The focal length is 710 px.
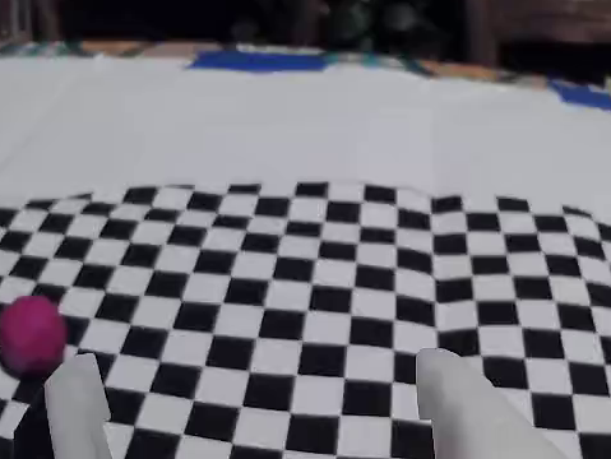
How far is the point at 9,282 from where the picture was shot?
1.093 feet

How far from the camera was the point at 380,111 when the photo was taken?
1.673 ft

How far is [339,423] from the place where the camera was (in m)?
0.27

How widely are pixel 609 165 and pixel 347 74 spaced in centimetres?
22.6

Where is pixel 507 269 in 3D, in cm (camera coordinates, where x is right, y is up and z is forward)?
(10.4, -2.1, 35.2)

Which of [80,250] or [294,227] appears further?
[294,227]

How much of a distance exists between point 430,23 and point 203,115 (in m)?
0.63

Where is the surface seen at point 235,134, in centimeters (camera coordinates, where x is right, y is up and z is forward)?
(-4.8, 6.5, 47.2)

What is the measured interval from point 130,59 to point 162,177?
0.22m

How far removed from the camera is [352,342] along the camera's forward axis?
30.6cm

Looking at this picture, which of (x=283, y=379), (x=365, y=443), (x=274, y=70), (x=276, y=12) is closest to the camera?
(x=365, y=443)

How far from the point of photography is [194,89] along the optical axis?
0.54 metres

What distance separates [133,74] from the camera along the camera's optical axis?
56.5 cm

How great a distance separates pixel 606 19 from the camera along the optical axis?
0.64m

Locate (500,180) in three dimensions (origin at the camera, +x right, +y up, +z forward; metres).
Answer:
(0.124, 0.032, 0.433)

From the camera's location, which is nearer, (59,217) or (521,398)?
(521,398)

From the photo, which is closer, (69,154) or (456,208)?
(456,208)

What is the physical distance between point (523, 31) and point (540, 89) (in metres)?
0.11

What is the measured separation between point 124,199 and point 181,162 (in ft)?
0.18

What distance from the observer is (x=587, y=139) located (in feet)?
1.62

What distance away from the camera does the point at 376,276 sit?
347mm

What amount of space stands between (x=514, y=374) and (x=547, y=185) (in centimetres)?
18.2

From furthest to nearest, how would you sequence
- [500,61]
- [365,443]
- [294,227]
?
[500,61]
[294,227]
[365,443]
